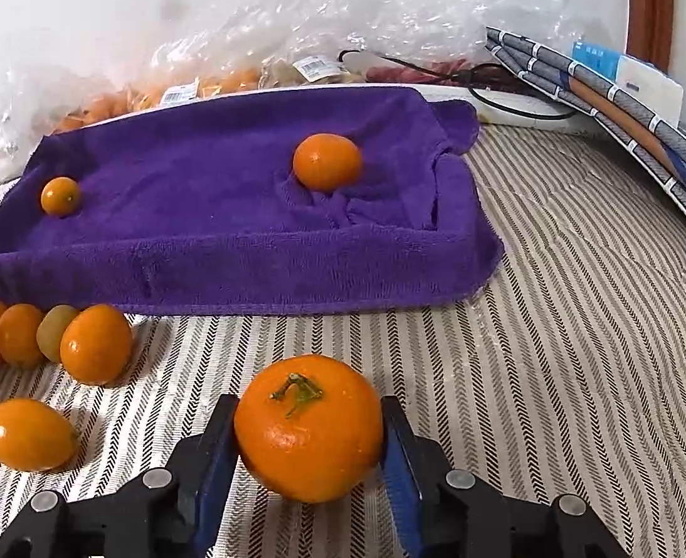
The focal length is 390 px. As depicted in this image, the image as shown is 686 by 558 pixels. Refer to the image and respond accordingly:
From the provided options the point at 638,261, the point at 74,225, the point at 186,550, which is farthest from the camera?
the point at 74,225

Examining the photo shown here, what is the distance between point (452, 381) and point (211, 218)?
6.31 inches

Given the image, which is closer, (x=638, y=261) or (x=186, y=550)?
(x=186, y=550)

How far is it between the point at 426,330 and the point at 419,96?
0.196 m

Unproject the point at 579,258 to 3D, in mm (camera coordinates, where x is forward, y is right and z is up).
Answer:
(186, 132, 13)

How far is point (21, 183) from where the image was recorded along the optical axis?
0.777ft

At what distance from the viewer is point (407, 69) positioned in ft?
1.170

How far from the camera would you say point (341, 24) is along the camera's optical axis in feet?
1.170

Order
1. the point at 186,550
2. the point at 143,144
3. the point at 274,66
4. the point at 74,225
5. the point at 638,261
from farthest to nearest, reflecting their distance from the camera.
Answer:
the point at 274,66 → the point at 143,144 → the point at 74,225 → the point at 638,261 → the point at 186,550

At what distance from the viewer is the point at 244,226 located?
0.207m

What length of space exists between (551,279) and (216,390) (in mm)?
165

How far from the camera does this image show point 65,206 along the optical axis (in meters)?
0.235

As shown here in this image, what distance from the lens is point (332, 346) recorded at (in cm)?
15.4

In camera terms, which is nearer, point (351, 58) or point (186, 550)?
point (186, 550)

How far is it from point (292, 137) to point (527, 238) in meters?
0.187

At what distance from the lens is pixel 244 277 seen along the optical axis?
15.4cm

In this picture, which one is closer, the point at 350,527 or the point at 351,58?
the point at 350,527

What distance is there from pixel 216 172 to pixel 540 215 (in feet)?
0.720

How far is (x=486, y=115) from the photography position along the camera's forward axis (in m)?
0.308

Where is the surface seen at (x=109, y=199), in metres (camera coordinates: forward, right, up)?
(0.251, -0.175, 0.063)

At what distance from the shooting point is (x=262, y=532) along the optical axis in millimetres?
100

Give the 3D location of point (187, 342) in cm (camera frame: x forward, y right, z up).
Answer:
(15.8, -6.8, -2.7)

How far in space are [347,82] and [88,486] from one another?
1.220ft
